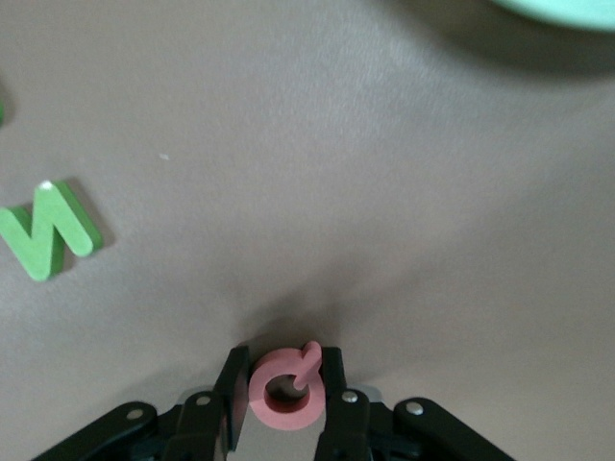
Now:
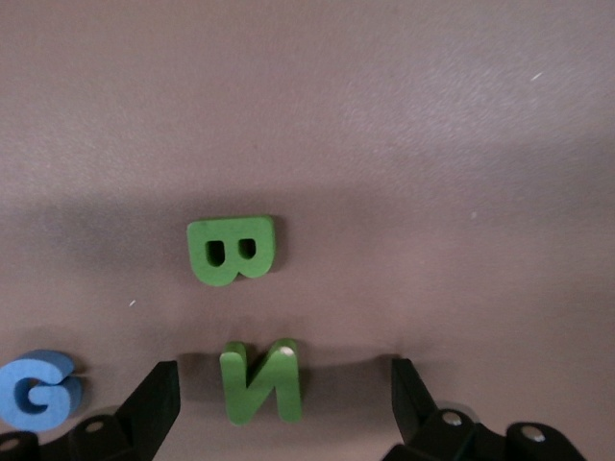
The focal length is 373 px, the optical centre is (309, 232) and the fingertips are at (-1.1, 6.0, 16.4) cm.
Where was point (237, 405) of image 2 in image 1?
[31, 258]
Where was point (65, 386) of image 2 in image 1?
out of view
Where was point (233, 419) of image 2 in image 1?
[34, 273]
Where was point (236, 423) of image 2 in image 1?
[39, 276]
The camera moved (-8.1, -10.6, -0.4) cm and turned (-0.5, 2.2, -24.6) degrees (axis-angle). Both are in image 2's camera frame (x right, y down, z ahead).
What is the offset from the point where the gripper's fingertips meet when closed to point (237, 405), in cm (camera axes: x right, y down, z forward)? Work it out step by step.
In image 1: (31, 258)
Lens distortion: small
Without the rotation = (31, 258) rotated by (0.5, -2.2, 24.6) degrees = (24, 131)
Parallax in y = 131 - 405 = -274 px
Pixels from centre = 131 - 232 = -101 px
Depth = (focal length × move down - pixels from centre × move ahead) / parallax = (373 × (-10.6) - (-101) × (-0.4)) / (-274) = (-3953.8 - 40.4) / (-274) = -3994.2 / (-274) = 14.6 cm
Right of the camera = (x - centre x) × depth / focal length = (237 - 309) × 14.6 / 373 = -2.8 cm
Down from the camera = (y - centre y) × depth / focal length = (405 - 232) × 14.6 / 373 = 6.8 cm
From the fingertips = (right, down, depth) - fingertips = (-2.8, 6.8, 14.6) - (-1.1, 6.0, 16.4) = (-1.7, 0.8, -1.8) cm
Is that point where the fingertips would close? yes
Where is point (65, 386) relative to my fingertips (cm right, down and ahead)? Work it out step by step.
In image 1: out of view, so can't triangulate
Depth by eye ≈ 14.7 cm
Right of the camera ≈ -9.7 cm
Down from the camera ≈ 6.2 cm
From the fingertips = (right, down, depth) - fingertips = (-9.7, 6.2, 14.7) - (-1.1, 6.0, 16.4) = (-8.6, 0.2, -1.7) cm
Is that point where the fingertips would close? no
